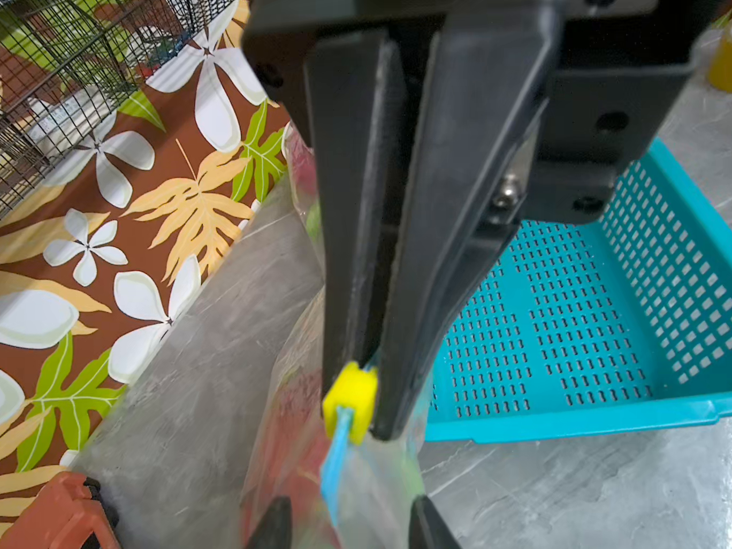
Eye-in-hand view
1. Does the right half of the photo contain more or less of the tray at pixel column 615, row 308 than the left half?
more
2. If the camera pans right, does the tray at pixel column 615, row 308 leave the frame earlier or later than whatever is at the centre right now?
later
